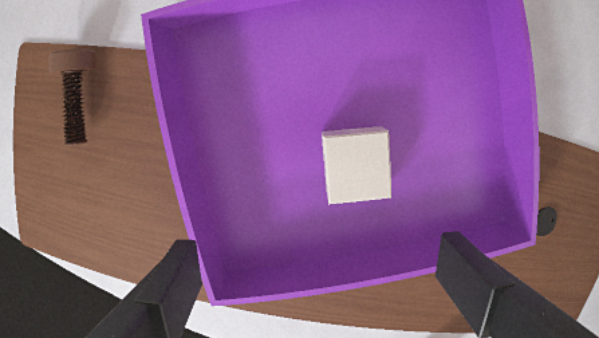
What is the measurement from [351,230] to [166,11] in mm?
201

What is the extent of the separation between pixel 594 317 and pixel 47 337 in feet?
2.696

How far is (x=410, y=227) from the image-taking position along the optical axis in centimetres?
26.0

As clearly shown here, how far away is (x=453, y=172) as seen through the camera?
0.817 feet

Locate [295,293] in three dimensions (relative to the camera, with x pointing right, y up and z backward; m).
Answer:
(-0.003, -0.084, -0.227)

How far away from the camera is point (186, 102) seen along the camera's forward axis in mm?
240

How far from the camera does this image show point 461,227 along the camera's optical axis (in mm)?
259

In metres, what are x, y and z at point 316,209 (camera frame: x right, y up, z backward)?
(0.013, -0.030, -0.257)

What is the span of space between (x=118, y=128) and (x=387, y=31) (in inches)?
8.51

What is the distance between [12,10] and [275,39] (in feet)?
0.858

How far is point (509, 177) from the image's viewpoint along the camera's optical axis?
24.1cm

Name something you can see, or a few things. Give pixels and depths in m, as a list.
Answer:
- bolt [71, 73]: 0.215 m
- tray [343, 73]: 0.234 m
- key [546, 220]: 0.258 m
- block [357, 164]: 0.222 m

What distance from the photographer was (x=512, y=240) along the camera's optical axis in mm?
225

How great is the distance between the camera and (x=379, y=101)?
238 millimetres

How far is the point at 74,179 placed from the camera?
0.259m
